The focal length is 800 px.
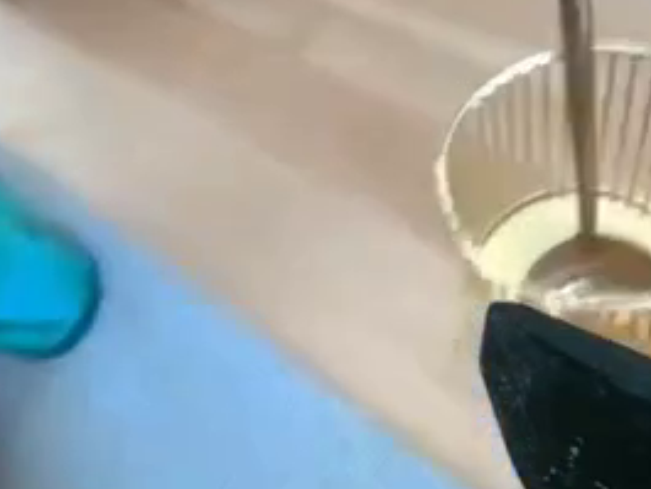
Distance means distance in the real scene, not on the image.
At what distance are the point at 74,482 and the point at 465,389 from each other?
17.1 cm

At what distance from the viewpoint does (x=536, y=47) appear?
0.369 metres

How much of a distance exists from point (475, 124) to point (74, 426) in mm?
221

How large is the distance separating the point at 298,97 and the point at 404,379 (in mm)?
143

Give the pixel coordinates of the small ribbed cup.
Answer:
(605,197)

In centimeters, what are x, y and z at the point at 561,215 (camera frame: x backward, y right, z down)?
(-33.1, 8.7, -1.2)

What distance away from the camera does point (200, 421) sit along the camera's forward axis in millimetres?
343

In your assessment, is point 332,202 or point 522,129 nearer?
point 522,129

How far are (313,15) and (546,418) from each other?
330mm

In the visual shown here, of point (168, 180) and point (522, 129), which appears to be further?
point (168, 180)

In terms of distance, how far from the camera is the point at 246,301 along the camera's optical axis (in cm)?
35.8

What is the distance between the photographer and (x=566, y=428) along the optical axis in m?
0.101

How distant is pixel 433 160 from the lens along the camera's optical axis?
0.361 m

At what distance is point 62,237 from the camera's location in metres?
0.382

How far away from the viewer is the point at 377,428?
326 millimetres

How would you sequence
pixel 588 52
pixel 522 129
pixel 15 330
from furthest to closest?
pixel 15 330
pixel 522 129
pixel 588 52

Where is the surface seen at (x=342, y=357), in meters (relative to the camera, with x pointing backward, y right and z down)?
(-0.340, 0.006, 0.046)

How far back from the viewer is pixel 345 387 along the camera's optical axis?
1.100 ft
